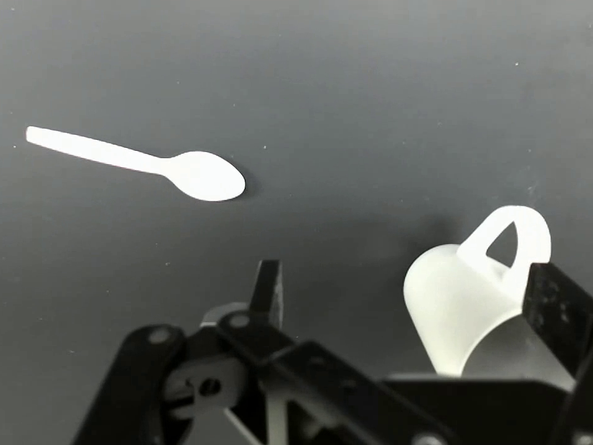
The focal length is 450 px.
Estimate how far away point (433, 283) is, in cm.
29.2
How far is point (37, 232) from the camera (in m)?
0.318
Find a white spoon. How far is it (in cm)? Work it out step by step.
Location: (202, 173)
Endpoints: (27, 131), (245, 186)
Apparent size = sqrt((245 - 27)**2 + (186 - 131)**2) = 225 px
Actual size ~ 14.7 cm
Distance from the camera = focal length * actual size / apparent size = 450 * 14.7 / 225 = 29.4 cm
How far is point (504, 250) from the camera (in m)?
0.345
